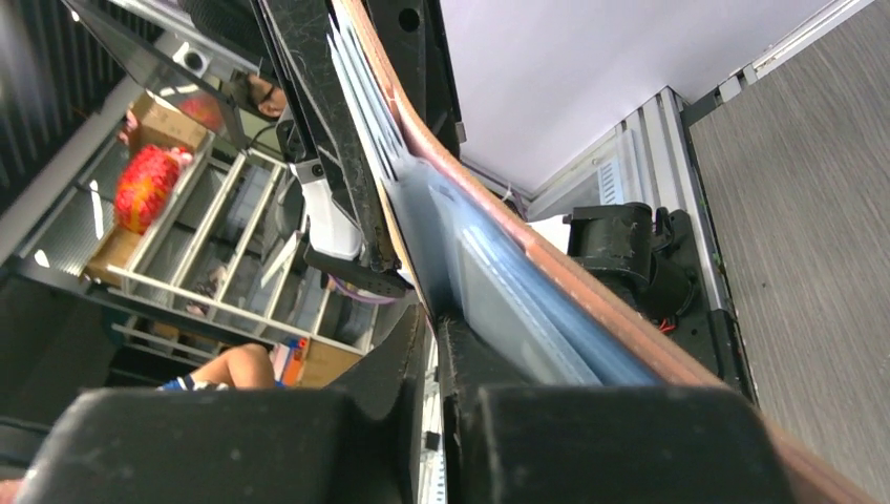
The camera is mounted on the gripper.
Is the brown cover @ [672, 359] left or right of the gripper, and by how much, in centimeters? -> right: 3.5 centimeters
